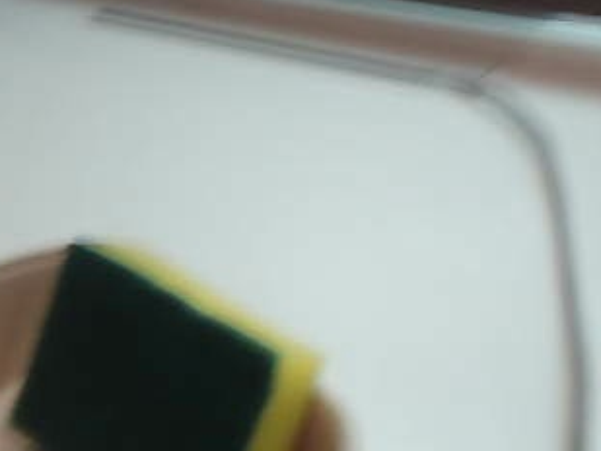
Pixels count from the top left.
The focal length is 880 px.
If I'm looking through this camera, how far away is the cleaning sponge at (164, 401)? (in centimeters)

28.4 cm.

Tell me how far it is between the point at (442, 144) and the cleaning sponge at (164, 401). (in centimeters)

32.8 cm.

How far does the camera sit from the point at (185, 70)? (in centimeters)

69.6 cm.

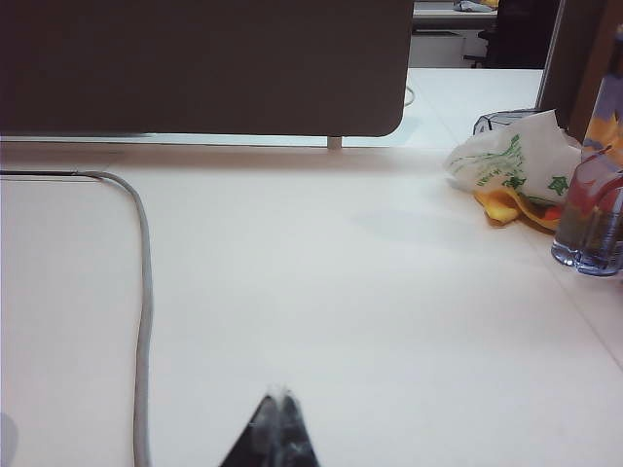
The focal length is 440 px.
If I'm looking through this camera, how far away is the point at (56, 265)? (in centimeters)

42.0 cm.

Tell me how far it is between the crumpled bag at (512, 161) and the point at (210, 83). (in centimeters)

43.3 cm.

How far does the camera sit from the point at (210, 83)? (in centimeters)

65.8 cm.

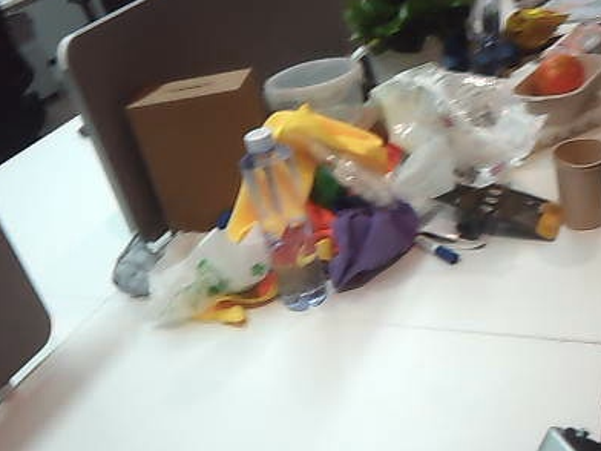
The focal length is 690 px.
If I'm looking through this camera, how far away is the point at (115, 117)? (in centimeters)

101.0 cm.

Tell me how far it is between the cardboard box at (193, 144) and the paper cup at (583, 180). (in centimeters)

53.0 cm.

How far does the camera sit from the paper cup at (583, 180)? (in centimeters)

87.1 cm.

